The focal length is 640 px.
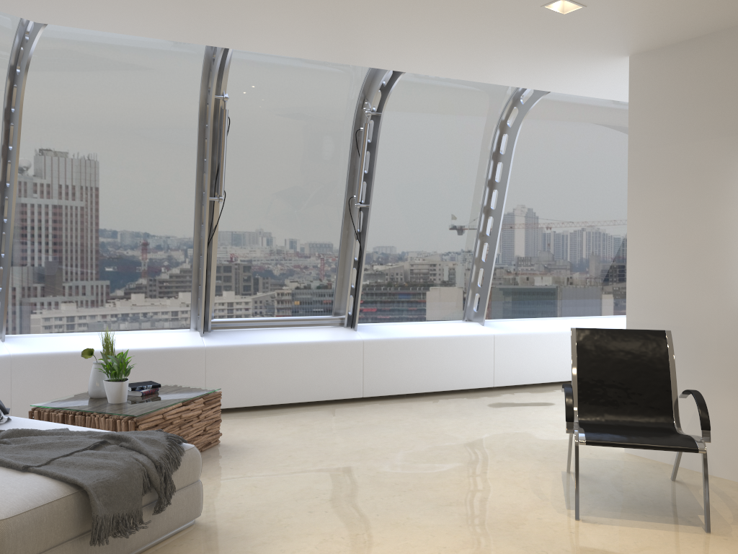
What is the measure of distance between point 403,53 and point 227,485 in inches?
125

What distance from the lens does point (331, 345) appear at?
6.23 metres

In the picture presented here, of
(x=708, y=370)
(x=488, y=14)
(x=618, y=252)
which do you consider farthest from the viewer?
(x=618, y=252)

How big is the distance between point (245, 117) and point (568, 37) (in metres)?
2.90

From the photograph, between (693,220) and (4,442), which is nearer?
(4,442)

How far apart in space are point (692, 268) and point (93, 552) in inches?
153

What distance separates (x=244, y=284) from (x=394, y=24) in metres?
3.12

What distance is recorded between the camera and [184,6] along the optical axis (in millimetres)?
3814

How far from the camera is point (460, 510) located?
3574mm

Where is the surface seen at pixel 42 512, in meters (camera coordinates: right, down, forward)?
(-1.29, 0.93, 2.52)

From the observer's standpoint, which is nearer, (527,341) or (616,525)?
(616,525)

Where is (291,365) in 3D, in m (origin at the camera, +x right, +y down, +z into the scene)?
(-0.74, 0.84, 6.08)

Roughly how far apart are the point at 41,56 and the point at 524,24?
3.68 metres

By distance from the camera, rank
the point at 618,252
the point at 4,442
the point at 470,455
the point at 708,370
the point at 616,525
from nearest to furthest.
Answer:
the point at 4,442 → the point at 616,525 → the point at 708,370 → the point at 470,455 → the point at 618,252

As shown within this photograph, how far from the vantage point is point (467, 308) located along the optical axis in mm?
7343

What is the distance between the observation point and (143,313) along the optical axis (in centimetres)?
601

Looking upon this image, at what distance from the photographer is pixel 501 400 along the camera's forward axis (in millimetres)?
6512

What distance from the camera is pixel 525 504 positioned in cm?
366

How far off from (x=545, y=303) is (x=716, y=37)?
4083 mm

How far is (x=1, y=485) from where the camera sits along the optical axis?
8.63ft

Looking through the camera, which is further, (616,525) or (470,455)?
(470,455)

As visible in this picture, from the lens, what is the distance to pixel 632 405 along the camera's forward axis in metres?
3.98

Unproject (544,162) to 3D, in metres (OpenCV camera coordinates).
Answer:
(1.97, -1.28, 7.17)
